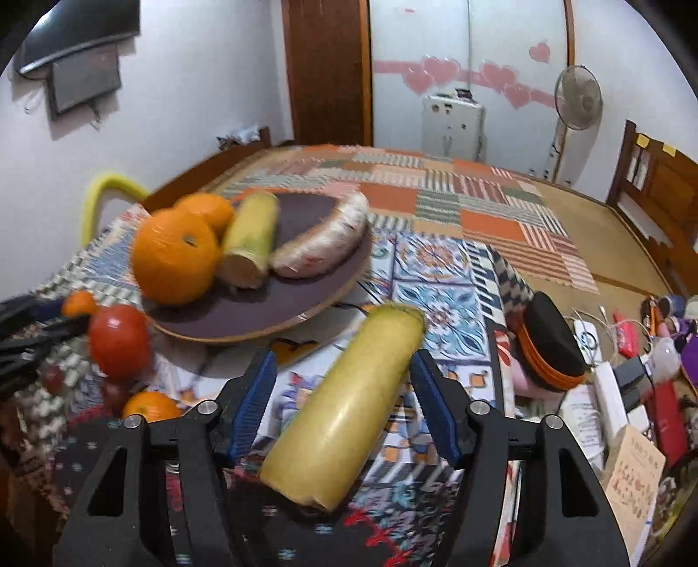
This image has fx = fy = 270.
Estimate the camera's range to the spot at pixel column 224, row 143. Answer: 162.5 centimetres
What's the distance to the spot at pixel column 195, row 233 from the camera position? Answer: 15.3 centimetres
Need depth of the spot at pixel column 431, row 84 from the camera. Answer: 141.1 centimetres
Could you check if the spot at pixel column 299, row 468 is closer to the camera than 14 centimetres? Answer: Yep
The spot at pixel column 515, row 104 is how far from the camera? Answer: 125.9 centimetres
how far away is the spot at pixel column 316, row 327 from the camera in this shot Answer: 17.1 centimetres
